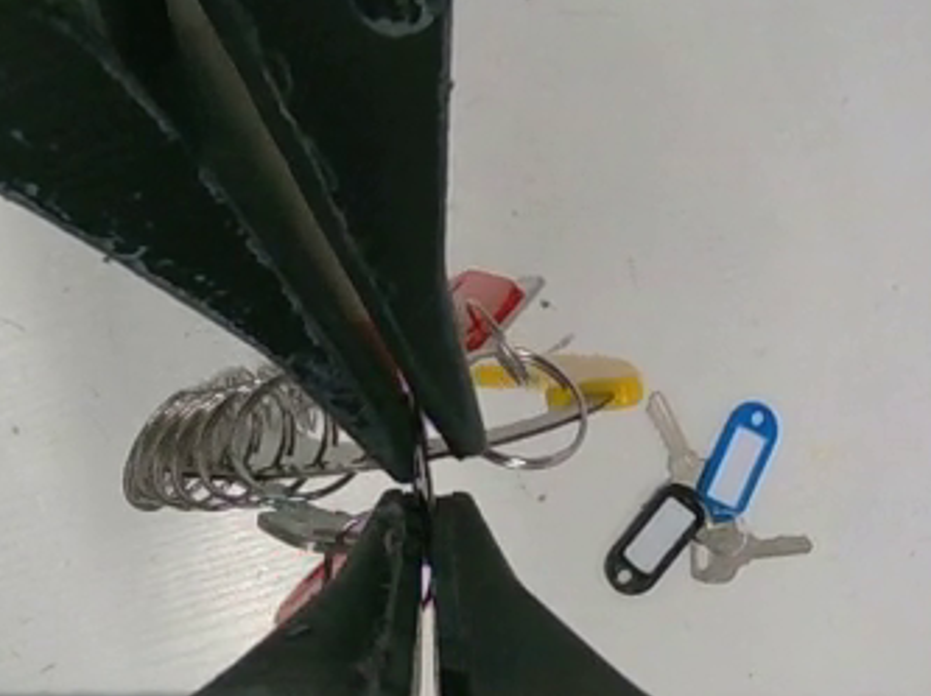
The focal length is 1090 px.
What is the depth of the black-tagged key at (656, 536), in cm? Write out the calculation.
True size ~ 4.7 cm
Opposite edges: (616, 589), (691, 491)
Size in pixels = sqrt((691 - 616)**2 + (589 - 491)**2) = 123 px
Distance from the camera = focal length * true size / size in pixels = 1090 * 4.7 / 123 = 41.7 cm
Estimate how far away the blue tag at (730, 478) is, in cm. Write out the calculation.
True size ~ 5.0 cm
Opposite edges: (710, 518), (767, 405)
Size in pixels = sqrt((767 - 710)**2 + (518 - 405)**2) = 127 px
Distance from the camera = focal length * true size / size in pixels = 1090 * 5.0 / 127 = 42.9 cm
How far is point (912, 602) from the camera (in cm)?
45.1
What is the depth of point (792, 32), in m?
0.417
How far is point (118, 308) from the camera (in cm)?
37.0
